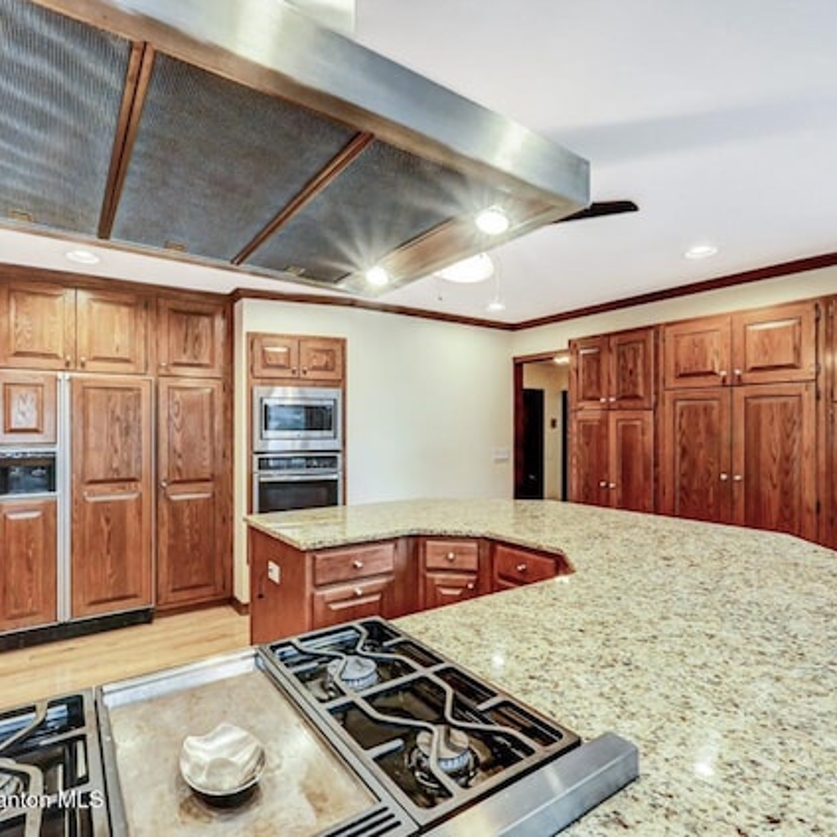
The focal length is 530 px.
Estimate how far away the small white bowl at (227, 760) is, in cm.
65.6
